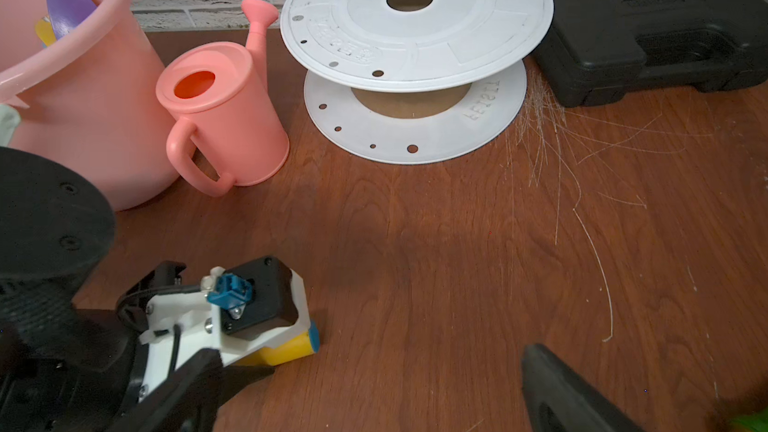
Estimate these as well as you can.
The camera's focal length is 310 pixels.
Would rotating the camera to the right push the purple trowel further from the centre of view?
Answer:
yes
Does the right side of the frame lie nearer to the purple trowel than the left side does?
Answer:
no
